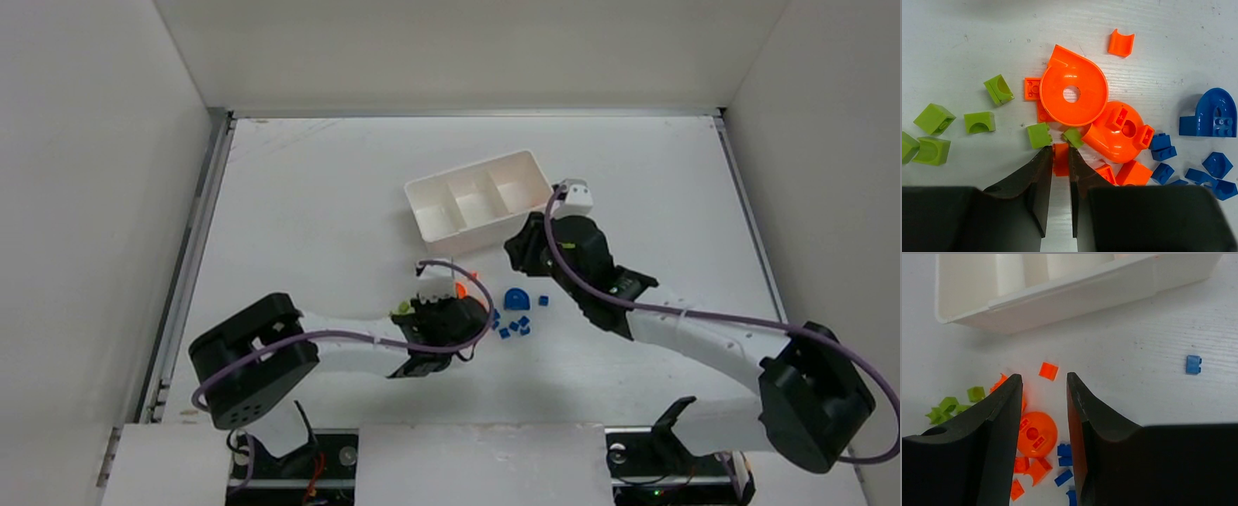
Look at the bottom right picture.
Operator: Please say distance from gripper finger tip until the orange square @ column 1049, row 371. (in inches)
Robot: 5.8 inches
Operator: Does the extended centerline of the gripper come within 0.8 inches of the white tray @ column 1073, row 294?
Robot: no
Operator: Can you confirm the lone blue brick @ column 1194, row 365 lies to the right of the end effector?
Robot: yes
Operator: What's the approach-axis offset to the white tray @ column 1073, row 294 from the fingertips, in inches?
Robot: 3.9 inches
